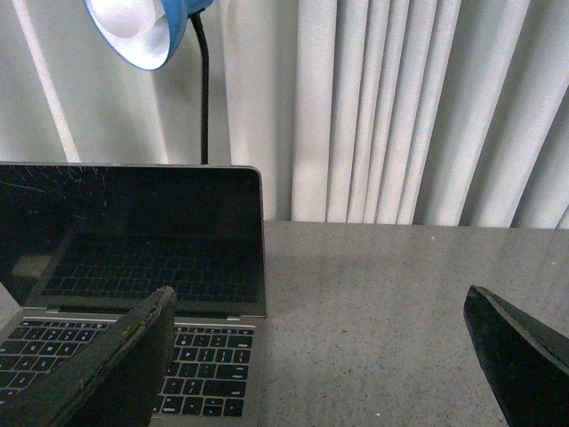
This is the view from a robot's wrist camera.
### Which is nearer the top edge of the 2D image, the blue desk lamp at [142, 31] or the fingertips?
The blue desk lamp at [142, 31]

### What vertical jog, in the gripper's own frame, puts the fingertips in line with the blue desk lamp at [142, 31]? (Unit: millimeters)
55 millimeters up

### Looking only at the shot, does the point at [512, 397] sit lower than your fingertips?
Yes

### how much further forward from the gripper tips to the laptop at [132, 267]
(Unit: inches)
~8.8 inches

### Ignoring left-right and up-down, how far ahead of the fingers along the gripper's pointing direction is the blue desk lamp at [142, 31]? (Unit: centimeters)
~32.1 centimeters

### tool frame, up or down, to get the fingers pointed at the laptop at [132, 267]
Down

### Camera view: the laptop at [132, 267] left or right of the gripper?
Left

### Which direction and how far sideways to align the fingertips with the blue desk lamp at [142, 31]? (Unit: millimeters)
151 millimeters left

